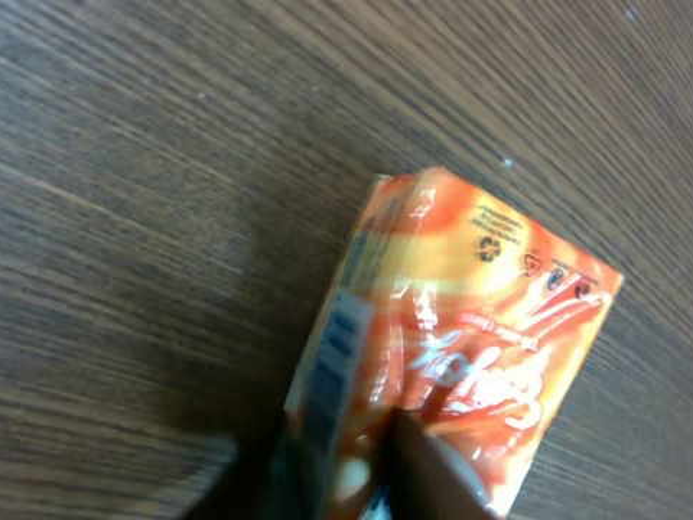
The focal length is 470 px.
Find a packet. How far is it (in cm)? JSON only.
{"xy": [467, 308], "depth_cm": 8.3}
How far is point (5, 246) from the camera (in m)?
0.074
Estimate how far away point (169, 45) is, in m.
0.081
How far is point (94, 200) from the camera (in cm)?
7.9
